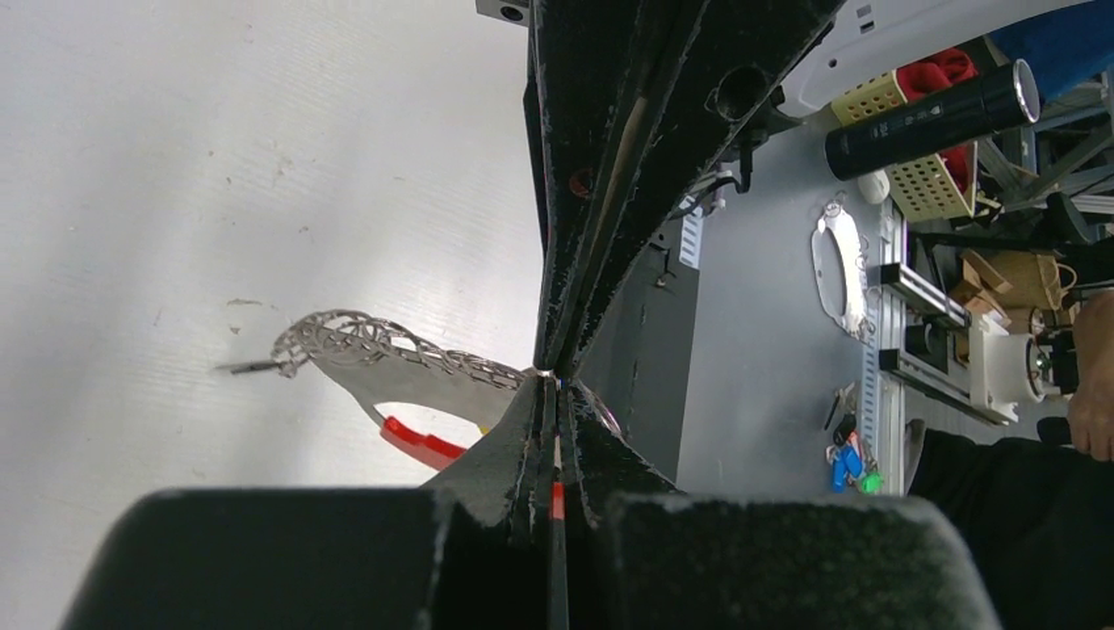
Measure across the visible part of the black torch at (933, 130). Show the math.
Actual size ≈ 6.3 cm
Endpoints: (923, 99), (940, 150)
Size in the image = √((940 − 923)² + (150 − 99)²) = 54 px
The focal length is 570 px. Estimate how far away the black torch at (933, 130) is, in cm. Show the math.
Depth = focal length × actual size / size in the image = 570 × 6.3 / 54 = 66.5 cm
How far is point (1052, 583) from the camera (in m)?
0.779
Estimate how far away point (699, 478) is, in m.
0.528
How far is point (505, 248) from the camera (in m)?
0.427
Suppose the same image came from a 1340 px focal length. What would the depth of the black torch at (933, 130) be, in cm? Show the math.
Depth = focal length × actual size / size in the image = 1340 × 6.3 / 54 = 156.3 cm
